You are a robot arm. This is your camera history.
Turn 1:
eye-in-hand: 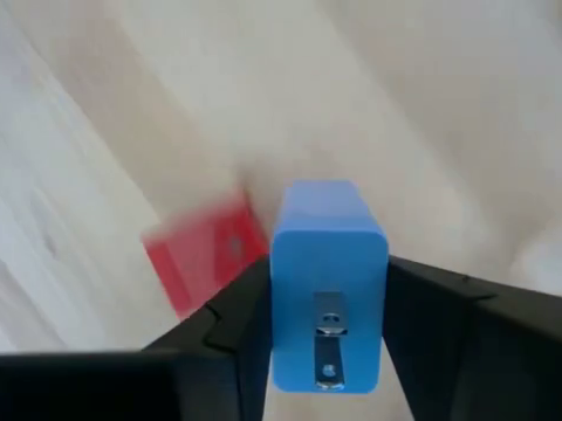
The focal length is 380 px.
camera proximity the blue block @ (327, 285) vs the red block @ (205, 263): The blue block.
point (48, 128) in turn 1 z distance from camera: 223 millimeters.
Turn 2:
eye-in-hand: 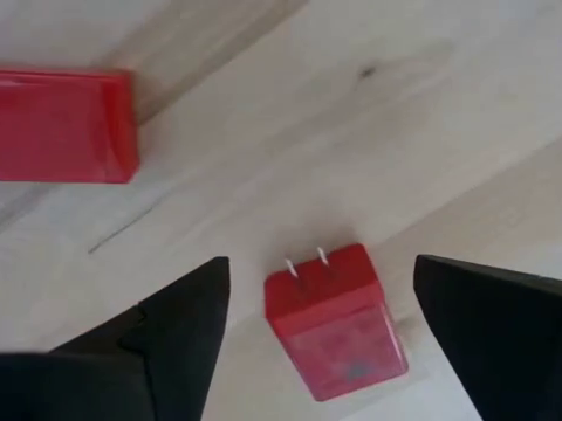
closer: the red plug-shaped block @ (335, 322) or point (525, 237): The red plug-shaped block @ (335, 322).
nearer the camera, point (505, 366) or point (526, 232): Point (505, 366).
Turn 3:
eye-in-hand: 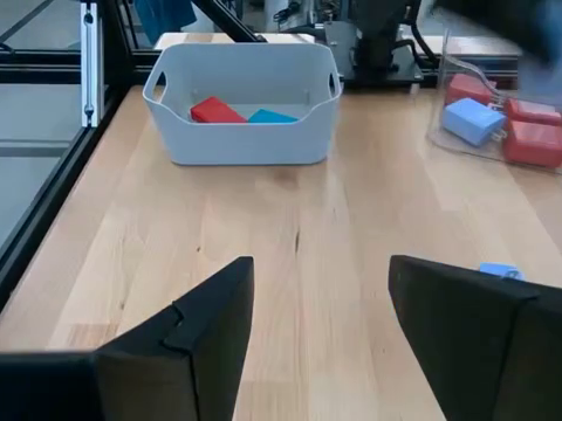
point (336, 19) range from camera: 657 millimeters.
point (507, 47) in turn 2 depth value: 128 millimeters.
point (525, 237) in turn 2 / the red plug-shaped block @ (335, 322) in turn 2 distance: 97 millimeters.
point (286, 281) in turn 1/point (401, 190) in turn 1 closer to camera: Point (286, 281) in turn 1.
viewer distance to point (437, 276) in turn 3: 81 millimeters.
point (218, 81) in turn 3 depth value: 479 millimeters.
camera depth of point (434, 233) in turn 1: 205 millimeters.
